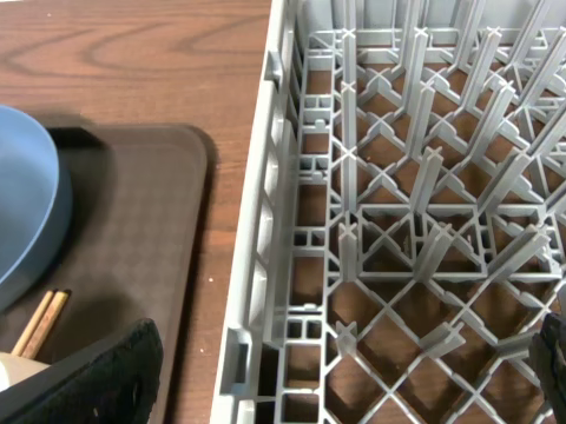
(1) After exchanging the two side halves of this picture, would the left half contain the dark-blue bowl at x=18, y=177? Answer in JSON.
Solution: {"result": "no"}
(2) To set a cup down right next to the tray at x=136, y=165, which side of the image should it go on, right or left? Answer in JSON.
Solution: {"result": "left"}
